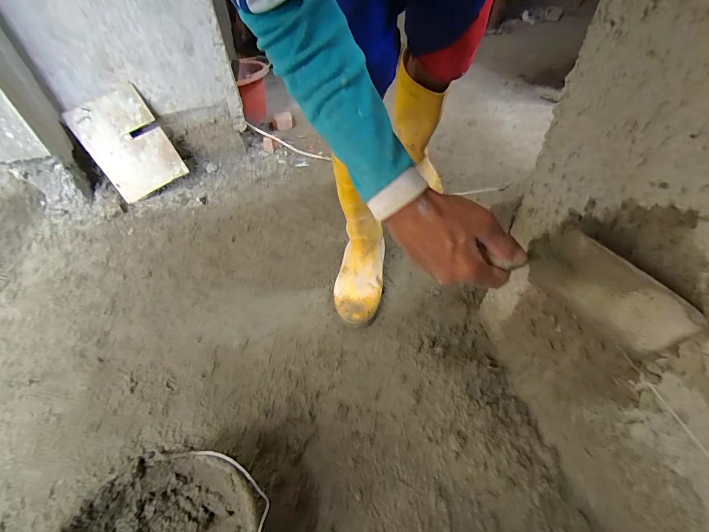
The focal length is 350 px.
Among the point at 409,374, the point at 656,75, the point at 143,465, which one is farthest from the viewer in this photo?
the point at 409,374

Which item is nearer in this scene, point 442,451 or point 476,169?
point 442,451

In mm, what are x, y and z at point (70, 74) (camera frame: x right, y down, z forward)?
(-829, -560, 1013)

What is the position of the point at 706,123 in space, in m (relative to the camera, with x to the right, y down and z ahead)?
(0.272, -0.110, 0.267)

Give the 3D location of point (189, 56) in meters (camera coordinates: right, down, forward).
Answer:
(-0.490, -0.621, 1.028)

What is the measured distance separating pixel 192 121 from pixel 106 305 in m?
0.67

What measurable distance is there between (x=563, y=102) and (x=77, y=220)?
4.305 feet

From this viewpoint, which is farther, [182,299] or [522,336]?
[182,299]

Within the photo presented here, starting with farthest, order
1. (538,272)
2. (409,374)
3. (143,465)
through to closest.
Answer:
(409,374) → (143,465) → (538,272)

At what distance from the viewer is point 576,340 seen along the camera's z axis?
46.2 cm

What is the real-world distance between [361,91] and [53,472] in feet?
2.52

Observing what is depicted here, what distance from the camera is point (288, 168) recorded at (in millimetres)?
1219

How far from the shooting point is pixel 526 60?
6.315 feet

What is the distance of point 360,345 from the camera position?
0.73 meters

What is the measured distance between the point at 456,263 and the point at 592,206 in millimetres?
184

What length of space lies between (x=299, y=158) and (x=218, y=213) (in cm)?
35.6

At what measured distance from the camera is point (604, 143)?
0.35 m

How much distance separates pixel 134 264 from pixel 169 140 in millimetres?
444

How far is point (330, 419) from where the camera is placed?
0.63m

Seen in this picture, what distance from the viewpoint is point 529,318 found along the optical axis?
0.54m

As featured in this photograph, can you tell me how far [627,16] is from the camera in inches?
11.96

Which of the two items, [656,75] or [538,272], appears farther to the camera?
[538,272]

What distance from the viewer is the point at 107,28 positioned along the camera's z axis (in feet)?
3.14
